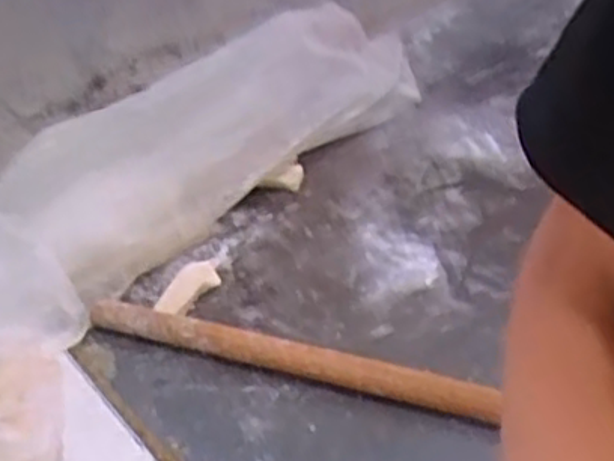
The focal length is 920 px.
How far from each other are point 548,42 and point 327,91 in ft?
1.73

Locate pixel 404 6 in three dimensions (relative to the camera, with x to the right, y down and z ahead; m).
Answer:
(0.141, -0.327, 1.390)

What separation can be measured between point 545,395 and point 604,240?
0.07 meters

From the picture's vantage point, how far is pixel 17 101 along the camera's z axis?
957 millimetres

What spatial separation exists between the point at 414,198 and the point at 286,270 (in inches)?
7.34

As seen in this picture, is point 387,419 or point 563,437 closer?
point 563,437

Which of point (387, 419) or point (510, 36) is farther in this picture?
point (510, 36)

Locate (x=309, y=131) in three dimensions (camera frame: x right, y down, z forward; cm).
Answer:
(0.2, -11.5, 109.4)

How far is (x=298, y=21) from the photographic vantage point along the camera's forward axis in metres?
1.12

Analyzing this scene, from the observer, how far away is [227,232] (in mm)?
1014

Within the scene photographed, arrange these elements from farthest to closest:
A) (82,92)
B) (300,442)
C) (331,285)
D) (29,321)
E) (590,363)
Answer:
(82,92), (331,285), (29,321), (300,442), (590,363)

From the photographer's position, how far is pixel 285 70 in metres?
1.08

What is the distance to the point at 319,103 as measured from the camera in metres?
1.11

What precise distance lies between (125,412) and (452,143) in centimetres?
54.3

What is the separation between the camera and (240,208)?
104.0 centimetres

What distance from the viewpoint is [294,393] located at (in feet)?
2.68

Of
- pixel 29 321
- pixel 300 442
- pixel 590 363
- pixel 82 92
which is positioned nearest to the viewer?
pixel 590 363

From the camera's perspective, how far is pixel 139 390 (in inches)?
32.67

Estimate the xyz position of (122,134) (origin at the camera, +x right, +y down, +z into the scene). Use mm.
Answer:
(-194, -101, 969)

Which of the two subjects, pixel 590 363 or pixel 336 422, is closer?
pixel 590 363

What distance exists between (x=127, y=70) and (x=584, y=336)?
0.76 metres

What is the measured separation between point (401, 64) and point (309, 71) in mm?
235

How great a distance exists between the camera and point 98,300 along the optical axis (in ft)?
3.00
